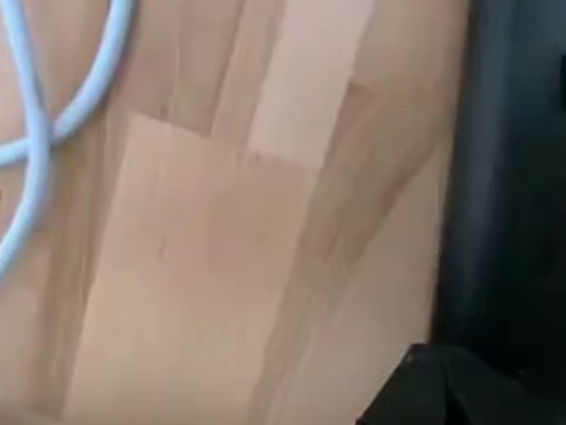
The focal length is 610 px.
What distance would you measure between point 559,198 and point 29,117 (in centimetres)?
11.3

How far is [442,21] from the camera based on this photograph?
0.426 ft

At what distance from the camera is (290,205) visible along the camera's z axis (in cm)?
14.1

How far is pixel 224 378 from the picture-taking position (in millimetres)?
149

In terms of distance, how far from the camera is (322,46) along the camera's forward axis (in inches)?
5.30

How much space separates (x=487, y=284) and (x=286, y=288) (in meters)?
0.050

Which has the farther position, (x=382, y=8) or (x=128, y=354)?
(x=128, y=354)

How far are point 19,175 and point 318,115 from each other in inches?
2.71

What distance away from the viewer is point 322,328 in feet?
0.472

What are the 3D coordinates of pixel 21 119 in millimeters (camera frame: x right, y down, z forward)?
(-57, -20, 147)

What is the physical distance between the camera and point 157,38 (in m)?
0.140

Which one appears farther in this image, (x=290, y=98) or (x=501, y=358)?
(x=290, y=98)

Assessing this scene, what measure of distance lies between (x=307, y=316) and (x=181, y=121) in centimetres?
5.2

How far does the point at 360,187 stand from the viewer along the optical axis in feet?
0.452

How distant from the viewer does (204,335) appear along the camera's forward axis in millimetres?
148

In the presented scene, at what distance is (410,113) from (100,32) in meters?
0.069

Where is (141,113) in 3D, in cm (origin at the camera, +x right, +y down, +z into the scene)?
(-3.0, -2.1, 14.3)

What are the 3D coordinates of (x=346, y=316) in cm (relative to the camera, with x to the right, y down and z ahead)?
(1.5, 2.5, 14.2)

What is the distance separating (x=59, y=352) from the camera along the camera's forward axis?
0.510 feet

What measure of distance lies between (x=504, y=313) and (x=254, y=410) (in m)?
0.069

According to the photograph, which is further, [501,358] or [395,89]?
[395,89]
